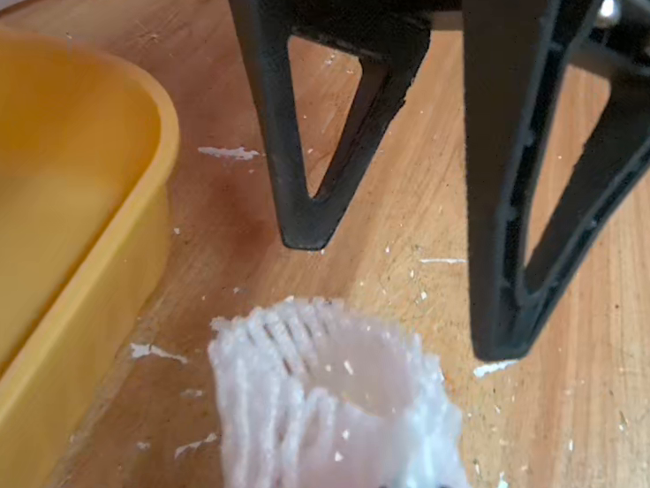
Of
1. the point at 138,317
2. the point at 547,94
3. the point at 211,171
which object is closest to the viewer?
the point at 547,94

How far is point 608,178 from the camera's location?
0.129 meters

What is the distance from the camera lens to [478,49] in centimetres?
10.5

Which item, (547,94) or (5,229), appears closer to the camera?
(547,94)

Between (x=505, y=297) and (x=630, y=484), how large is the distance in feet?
0.408

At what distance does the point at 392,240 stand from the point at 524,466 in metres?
0.103

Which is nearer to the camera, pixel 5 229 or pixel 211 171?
pixel 5 229

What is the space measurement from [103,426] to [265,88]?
0.121m

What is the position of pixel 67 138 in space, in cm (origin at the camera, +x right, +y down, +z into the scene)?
(-10.1, -4.2, 25.7)

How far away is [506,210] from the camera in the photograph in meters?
0.111

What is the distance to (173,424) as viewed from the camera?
216mm

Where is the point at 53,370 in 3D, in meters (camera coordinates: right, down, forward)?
(-0.068, 0.029, 0.170)

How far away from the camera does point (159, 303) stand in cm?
24.5

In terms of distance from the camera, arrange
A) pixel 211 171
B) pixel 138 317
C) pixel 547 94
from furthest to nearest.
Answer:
pixel 211 171, pixel 138 317, pixel 547 94

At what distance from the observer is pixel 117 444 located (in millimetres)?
213

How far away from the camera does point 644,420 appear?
0.219m

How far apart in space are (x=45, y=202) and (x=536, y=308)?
21.3 centimetres

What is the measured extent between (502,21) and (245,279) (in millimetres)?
173

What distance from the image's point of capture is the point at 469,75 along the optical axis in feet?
0.354

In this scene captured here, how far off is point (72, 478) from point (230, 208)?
0.114 m

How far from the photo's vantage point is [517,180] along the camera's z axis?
0.363 feet

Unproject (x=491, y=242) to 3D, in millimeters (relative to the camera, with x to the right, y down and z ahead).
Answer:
(33, 0, 114)
